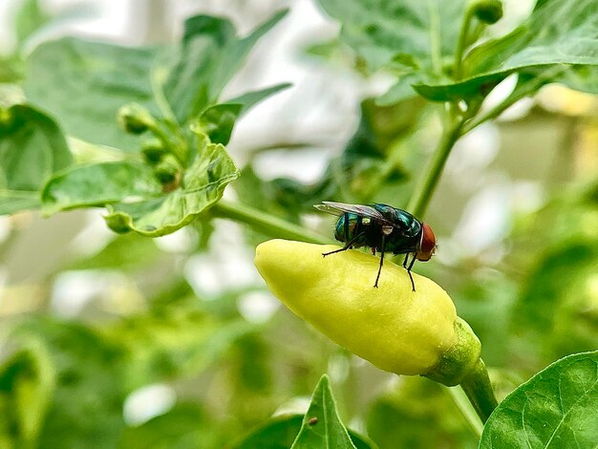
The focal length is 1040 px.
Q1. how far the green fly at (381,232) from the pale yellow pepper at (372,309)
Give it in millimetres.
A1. 9 mm

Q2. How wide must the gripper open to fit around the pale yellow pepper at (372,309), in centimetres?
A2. 0.8 cm

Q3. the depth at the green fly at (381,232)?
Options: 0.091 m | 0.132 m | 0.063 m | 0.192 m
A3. 0.091 m

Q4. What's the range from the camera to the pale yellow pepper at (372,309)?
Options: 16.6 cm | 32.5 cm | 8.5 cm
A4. 8.5 cm

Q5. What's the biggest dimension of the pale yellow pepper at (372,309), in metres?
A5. 0.020 m

